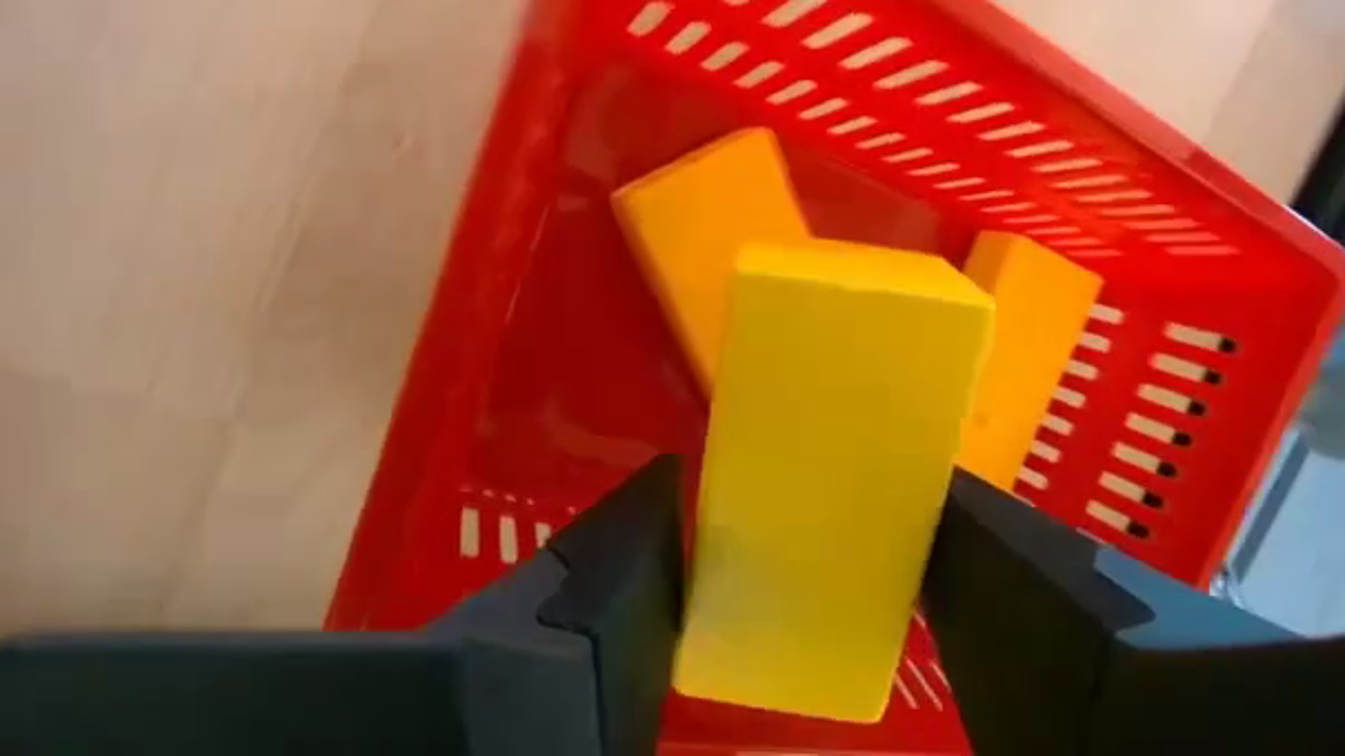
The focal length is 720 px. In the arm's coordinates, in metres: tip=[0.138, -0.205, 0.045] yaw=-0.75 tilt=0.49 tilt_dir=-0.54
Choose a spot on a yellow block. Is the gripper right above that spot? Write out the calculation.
Yellow block: at (828, 479)
Where the gripper would land: (640, 390)
Error right in the image ≈ -0.009 m (as if seen from straight overhead; perspective puts the point's pixel right of the landing spot)
Error up in the image ≈ 0.013 m (as if seen from straight overhead; perspective puts the point's pixel below the landing spot)
Image right, in the arm's axes = (cos(yaw), sin(yaw)) = (cos(-0.75), sin(-0.75)) = (0.732, -0.682)
Image up, in the arm's axes = (-sin(yaw), cos(yaw)) = (0.682, 0.732)
Move = error right * image right + error up * image up = -0.009 * (0.732, -0.682) + 0.013 * (0.682, 0.732) = (0.002, 0.016) m
Target = tip + move = (0.138, -0.205) + (0.002, 0.016) = (0.140, -0.189) m
Distance to move = sqrt(0.002^2 + 0.016^2) = 0.016 m
Lined up (within 0.02 m)? 0.016 < 0.02, so yes
